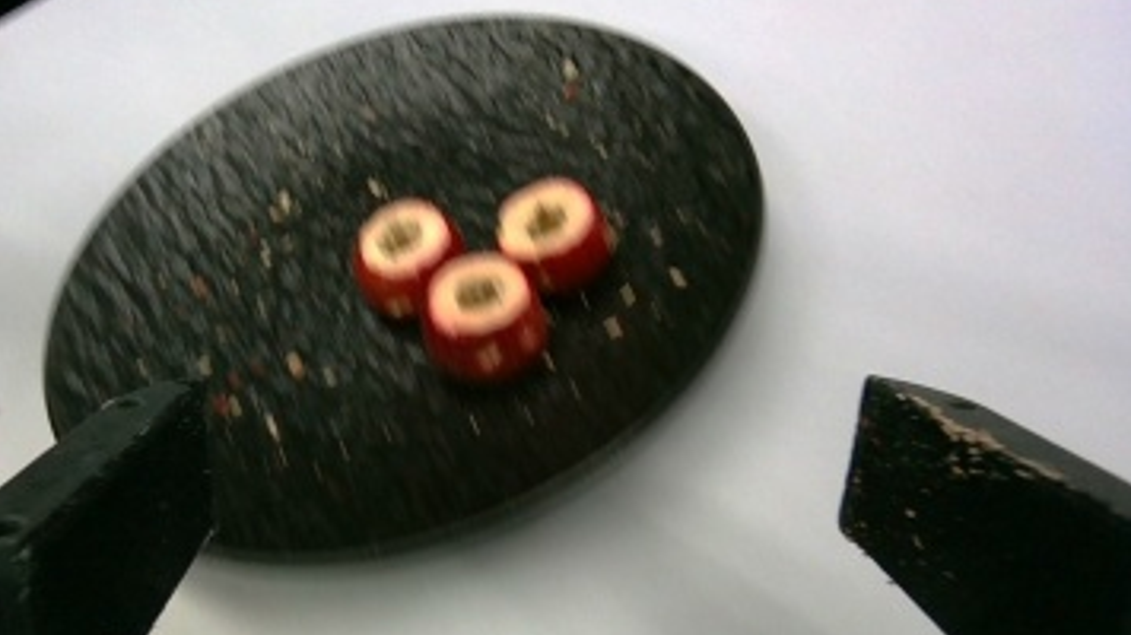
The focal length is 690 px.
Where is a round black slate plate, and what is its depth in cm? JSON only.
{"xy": [370, 455], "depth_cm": 16.4}
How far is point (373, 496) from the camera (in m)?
0.153
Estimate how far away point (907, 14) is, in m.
0.232
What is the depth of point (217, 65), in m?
0.336
